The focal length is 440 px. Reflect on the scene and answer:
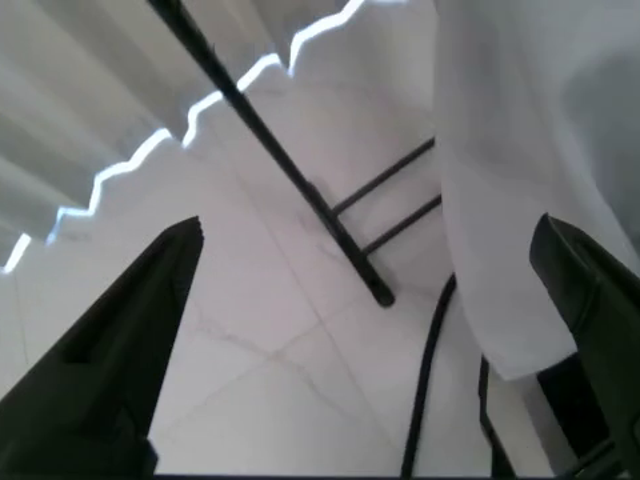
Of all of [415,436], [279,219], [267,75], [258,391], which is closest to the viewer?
[415,436]

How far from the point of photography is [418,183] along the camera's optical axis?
1068 millimetres

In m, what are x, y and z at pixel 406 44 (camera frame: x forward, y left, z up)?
(1.258, -0.252, 0.570)

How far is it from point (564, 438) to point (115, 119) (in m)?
1.32

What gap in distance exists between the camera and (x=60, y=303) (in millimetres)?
1282

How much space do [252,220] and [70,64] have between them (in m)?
0.60

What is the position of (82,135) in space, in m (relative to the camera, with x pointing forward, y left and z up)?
(1.271, 0.689, 0.304)

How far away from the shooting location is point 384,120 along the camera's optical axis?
46.48 inches

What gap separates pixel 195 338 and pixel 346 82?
0.83 m

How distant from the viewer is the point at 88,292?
4.147 ft

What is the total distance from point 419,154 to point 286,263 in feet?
1.43

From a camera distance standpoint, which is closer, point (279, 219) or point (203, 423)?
point (203, 423)

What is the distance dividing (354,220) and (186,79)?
0.70 m

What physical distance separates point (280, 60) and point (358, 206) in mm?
578

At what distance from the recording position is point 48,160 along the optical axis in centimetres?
126.5

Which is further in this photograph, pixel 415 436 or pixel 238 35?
pixel 238 35

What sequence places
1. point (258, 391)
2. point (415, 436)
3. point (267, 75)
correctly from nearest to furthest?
point (415, 436) → point (258, 391) → point (267, 75)

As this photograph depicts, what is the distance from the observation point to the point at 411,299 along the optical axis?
3.186 feet

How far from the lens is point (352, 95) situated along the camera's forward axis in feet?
4.10

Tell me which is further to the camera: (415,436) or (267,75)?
(267,75)

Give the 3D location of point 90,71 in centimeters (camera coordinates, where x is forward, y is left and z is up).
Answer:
(113.9, 59.8, 44.0)

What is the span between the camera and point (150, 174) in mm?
1368

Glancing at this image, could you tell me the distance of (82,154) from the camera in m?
1.32
